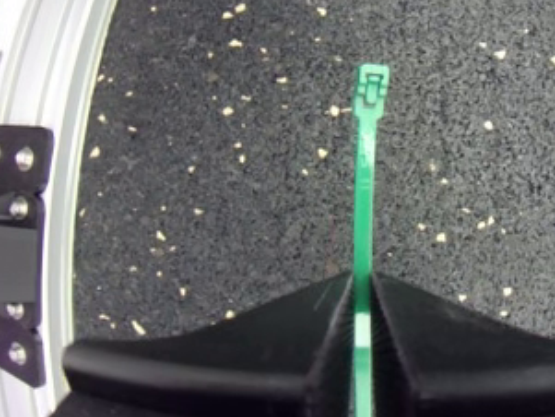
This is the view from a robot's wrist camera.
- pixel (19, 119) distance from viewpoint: 0.241 metres.
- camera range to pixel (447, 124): 0.187 metres.
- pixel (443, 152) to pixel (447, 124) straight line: 0.014 metres.
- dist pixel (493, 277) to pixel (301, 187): 0.103 metres.
